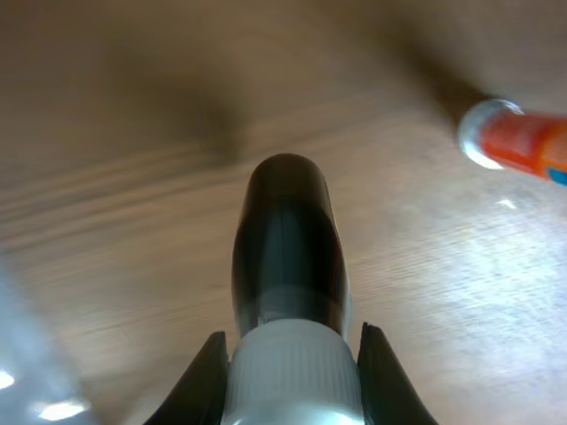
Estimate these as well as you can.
nearer item, the spot at pixel <348, 30> vs the spot at pixel <88, 275>	The spot at pixel <348, 30>.
the spot at pixel <134, 122> distance from viewpoint	21.7 centimeters.
lens-to-spot at pixel <391, 69> distance	20.9 centimeters.
